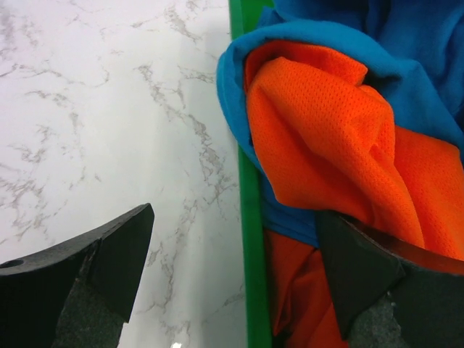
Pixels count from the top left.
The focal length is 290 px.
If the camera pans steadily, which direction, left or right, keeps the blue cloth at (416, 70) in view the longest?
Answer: Right.
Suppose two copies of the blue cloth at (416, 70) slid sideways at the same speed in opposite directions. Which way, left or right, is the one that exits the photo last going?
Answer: Left.
